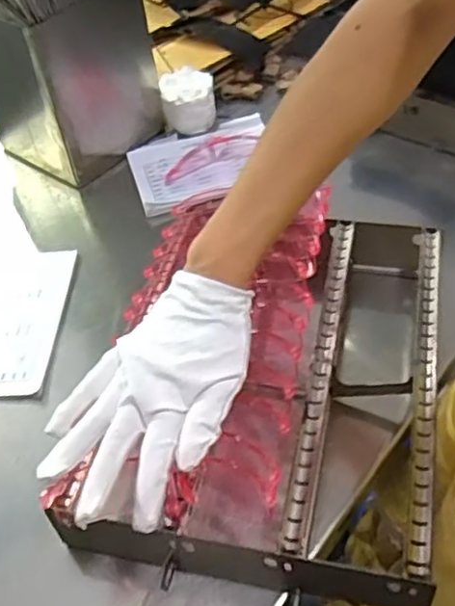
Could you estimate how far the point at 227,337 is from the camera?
0.436 meters

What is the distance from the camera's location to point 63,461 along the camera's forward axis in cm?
41.9

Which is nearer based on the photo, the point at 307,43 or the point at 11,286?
the point at 11,286

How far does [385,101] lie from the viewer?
41.5 cm

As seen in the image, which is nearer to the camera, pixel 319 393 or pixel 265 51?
pixel 319 393

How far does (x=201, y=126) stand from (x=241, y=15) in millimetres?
250

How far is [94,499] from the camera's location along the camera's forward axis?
15.80 inches

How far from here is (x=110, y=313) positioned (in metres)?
0.648

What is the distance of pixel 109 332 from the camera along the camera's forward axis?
25.08 inches

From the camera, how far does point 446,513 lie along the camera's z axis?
19.20 inches

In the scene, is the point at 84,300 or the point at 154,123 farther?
the point at 154,123

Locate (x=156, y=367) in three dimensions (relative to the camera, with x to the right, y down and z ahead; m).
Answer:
(-0.046, 0.041, 0.435)

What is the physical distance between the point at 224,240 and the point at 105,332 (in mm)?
235

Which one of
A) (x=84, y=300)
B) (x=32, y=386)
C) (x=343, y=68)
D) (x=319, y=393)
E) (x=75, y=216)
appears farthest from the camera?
(x=75, y=216)

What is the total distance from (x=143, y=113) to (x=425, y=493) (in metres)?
0.581

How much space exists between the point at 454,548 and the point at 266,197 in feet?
0.897

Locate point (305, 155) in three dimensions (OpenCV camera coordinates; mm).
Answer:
(50, -95, 422)

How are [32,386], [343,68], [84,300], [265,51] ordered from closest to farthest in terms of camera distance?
[343,68], [32,386], [84,300], [265,51]

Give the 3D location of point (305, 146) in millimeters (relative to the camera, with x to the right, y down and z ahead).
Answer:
(50, -101, 420)

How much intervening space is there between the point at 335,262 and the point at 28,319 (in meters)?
0.298

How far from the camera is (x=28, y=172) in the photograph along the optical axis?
0.820 metres

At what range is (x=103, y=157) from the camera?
81.3 centimetres

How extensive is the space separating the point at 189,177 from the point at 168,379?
38.5 cm
